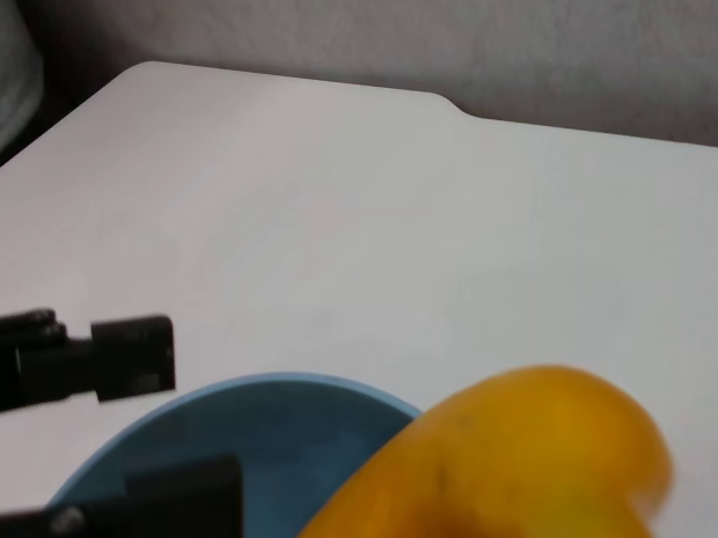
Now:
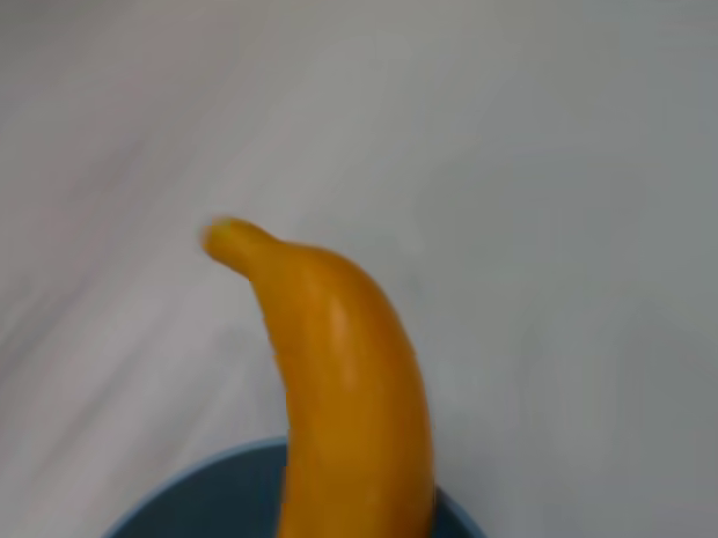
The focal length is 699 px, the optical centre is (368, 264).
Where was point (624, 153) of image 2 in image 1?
[701, 300]
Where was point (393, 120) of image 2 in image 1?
[475, 253]
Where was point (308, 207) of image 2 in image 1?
[396, 330]
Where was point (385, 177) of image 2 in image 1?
[469, 306]
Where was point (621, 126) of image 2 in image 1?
[696, 274]
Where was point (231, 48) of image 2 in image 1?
[318, 174]
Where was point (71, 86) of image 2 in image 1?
[168, 200]
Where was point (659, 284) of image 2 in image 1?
out of view
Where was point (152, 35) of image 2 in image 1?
[244, 158]
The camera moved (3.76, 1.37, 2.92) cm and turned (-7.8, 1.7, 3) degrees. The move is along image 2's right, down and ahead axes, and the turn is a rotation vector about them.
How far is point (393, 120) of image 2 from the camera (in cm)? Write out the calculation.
Match in image 1: (475, 253)
Lens distortion: small
With the camera's turn undone = (475, 253) rotated by (7.8, -1.7, -3) degrees = (452, 152)
Disparity in x = 452 − 393 = 59 px
Pixels from centre = 452 − 368 = 84 px
Depth = (focal length × move right − pixels from centre × move ahead) ÷ disparity = (699 × 3.76 − 84 × 2.92) ÷ 59 = (2628.24 − 245.28) ÷ 59 = 2382.96 ÷ 59 = 40.4 cm
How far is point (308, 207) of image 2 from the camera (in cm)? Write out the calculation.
Match in image 1: (396, 330)
Lens distortion: small
With the camera's turn undone = (396, 330) rotated by (7.8, -1.7, -3) degrees = (376, 234)
Disparity in x = 376 − 308 = 68 px
Pixels from centre = 376 − 368 = 8 px
Depth = (focal length × move right − pixels from centre × move ahead) ÷ disparity = (699 × 3.76 − 8 × 2.92) ÷ 68 = (2628.24 − 23.36) ÷ 68 = 2604.88 ÷ 68 = 38.3 cm
